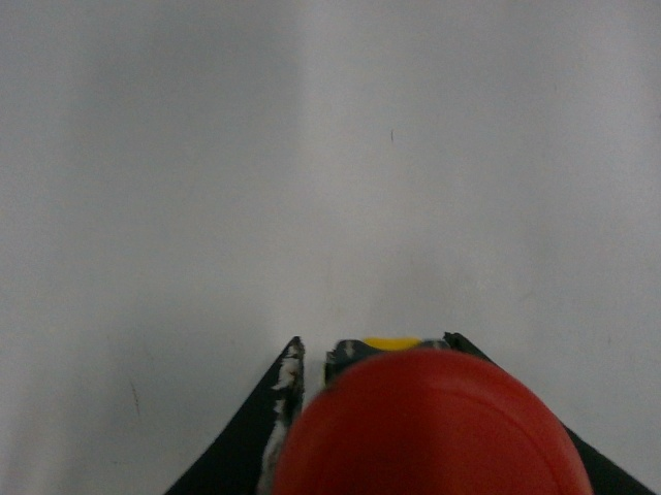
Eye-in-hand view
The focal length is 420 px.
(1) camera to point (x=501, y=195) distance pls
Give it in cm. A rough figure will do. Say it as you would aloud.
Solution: twelve centimetres
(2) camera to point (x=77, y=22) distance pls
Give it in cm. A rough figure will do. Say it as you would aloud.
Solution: thirteen centimetres
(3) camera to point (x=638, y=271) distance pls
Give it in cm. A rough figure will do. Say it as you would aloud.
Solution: twelve centimetres
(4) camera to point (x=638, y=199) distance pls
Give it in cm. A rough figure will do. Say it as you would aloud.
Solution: twelve centimetres
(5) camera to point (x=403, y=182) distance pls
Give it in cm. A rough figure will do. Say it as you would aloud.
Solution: twelve centimetres
